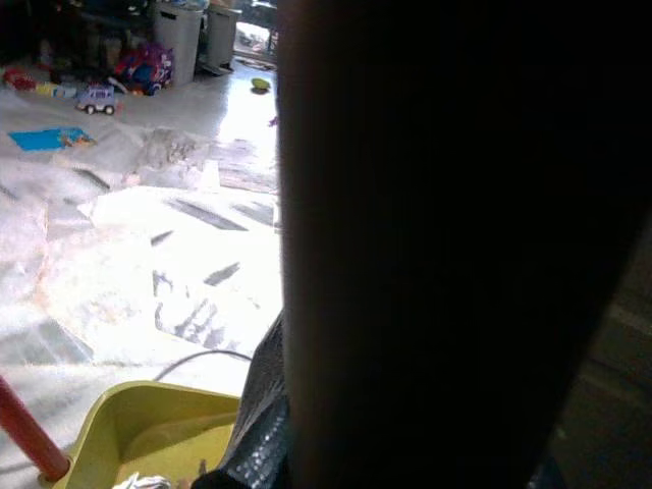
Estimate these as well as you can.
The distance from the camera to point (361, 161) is 6 cm.
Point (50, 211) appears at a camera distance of 138 cm.
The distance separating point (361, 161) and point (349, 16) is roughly 2 cm.
